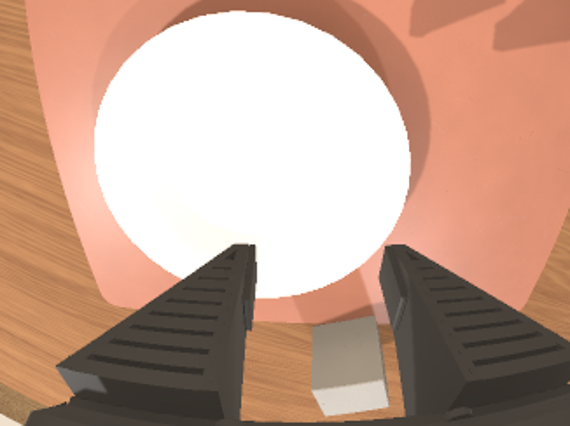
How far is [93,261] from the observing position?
9.75 inches

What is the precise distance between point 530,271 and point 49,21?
1.110 ft

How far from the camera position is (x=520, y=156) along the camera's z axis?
18.5cm

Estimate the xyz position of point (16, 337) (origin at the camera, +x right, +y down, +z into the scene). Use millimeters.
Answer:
(-287, 141, 330)

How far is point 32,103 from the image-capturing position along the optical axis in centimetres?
18.4

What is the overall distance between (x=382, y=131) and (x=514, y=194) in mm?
102

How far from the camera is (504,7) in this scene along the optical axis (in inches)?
5.62

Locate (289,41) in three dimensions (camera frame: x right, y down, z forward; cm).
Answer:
(0.2, -7.0, 14.6)

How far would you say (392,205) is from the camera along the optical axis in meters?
0.184

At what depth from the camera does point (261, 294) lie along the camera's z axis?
8.74 inches

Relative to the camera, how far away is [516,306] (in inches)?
9.94

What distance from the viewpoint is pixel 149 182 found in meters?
0.197
